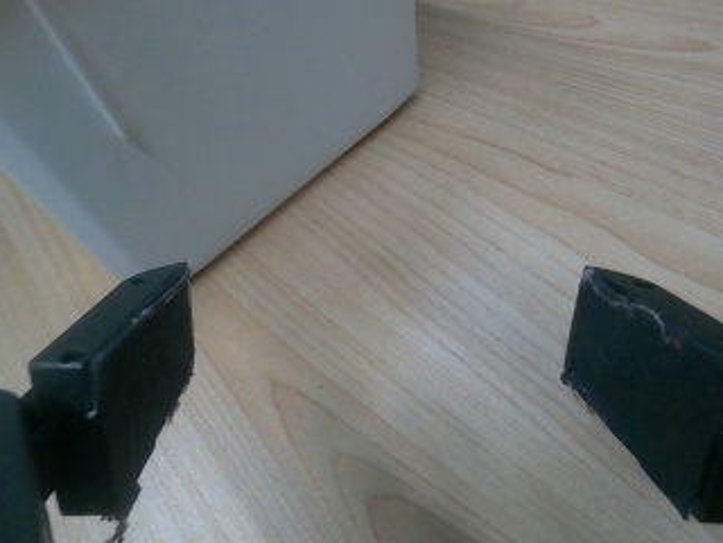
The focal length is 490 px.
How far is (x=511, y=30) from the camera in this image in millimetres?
249

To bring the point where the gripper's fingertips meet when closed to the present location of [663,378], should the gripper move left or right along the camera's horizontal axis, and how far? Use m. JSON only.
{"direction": "right", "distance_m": 0.044}

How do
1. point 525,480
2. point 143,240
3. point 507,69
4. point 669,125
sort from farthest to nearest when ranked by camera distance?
point 507,69, point 669,125, point 143,240, point 525,480

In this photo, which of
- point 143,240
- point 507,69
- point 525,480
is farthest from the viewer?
point 507,69

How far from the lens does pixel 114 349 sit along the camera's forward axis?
0.07 meters

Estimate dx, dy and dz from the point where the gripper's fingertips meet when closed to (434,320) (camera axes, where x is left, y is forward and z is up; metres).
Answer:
(-0.021, 0.047, -0.009)

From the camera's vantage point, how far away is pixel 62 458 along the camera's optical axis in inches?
2.53

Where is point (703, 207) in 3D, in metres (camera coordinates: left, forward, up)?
(-0.112, 0.167, 0.021)

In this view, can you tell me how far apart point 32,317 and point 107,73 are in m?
0.12

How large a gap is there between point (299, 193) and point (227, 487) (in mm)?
117

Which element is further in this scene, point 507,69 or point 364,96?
point 507,69

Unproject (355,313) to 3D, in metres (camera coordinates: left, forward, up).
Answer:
(0.002, 0.166, -0.014)

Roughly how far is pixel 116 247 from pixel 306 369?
2.86 inches

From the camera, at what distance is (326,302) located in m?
0.17

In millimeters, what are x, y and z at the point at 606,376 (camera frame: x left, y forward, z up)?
(-43, 89, -19)

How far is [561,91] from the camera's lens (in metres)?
0.21

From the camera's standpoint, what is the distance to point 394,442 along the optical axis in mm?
139

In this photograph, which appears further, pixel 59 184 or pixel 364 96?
pixel 364 96

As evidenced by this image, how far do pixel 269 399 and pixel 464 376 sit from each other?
60mm

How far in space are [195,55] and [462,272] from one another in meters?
0.11

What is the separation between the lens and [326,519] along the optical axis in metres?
0.13

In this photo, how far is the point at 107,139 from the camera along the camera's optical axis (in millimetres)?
133

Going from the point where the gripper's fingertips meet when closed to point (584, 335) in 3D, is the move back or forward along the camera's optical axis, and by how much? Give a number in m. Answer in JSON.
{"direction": "back", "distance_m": 0.018}

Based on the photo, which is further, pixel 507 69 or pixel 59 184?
pixel 507 69

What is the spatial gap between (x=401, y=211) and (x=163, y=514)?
0.13 meters

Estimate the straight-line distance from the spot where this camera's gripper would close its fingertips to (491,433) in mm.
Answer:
55

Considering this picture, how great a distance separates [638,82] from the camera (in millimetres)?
209
